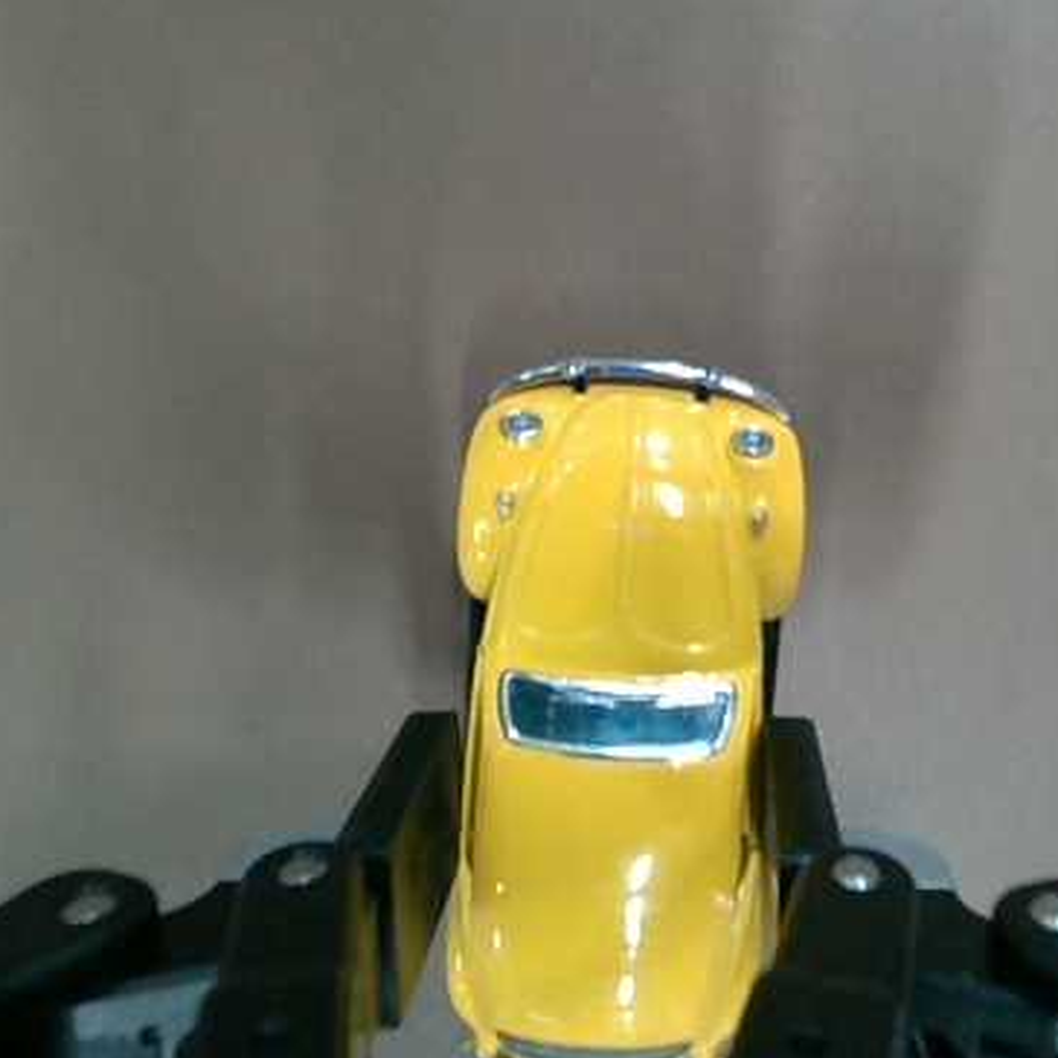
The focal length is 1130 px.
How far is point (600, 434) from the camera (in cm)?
14.3
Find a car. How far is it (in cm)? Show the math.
Pixel: (620, 748)
Opposite edges: (468, 708), (761, 714)
Span in the image = √((761 - 468)² + (714 - 708)²) = 293 px
Actual span ≈ 3.7 cm
Distance from the camera = focal length × actual span / span in the image = 1130 × 3.7 / 293 = 14.3 cm
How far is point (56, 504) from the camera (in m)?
0.166
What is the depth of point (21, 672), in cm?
17.0
